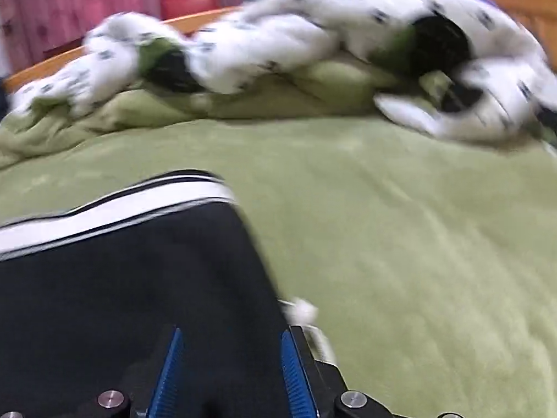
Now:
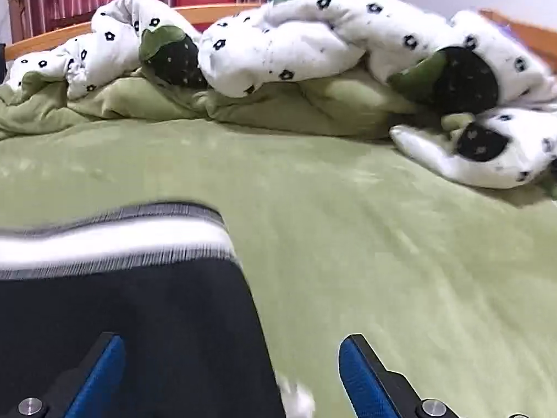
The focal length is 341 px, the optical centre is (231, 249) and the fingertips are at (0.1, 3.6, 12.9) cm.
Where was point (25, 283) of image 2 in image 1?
[59, 250]
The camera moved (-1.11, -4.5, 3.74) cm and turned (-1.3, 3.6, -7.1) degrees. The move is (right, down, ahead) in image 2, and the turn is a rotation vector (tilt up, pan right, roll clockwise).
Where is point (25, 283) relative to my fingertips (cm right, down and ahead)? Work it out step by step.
In image 1: (59, 250)
Lens distortion: too large to triangulate
Estimated depth ≈ 19.9 cm
Right of the camera ≈ -13.9 cm
Down from the camera ≈ 2.3 cm
Offset = (right, down, depth) − fingertips = (-13.9, 2.3, 19.9) − (0.1, 3.6, 12.9) = (-14.0, -1.3, 7.0) cm
Would closing now pinch that exact spot? no
